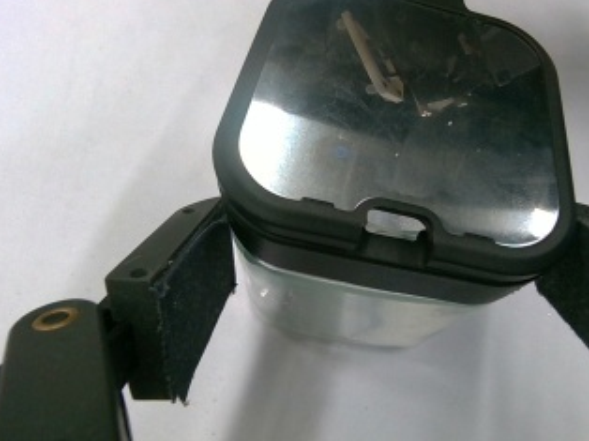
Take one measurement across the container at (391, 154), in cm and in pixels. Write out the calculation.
Physical size ~ 7.2 cm
Opposite edges: (216, 167), (569, 167)
Size in pixels = 569 - 216 = 353 px
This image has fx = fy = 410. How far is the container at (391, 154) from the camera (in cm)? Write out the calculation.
Depth = focal length * physical size / size in pixels = 410 * 7.2 / 353 = 8.4 cm
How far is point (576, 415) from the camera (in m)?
0.150
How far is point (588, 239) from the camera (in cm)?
8.4
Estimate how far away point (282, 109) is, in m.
0.083
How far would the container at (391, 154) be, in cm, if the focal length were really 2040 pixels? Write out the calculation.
Depth = focal length * physical size / size in pixels = 2040 * 7.2 / 353 = 41.6 cm
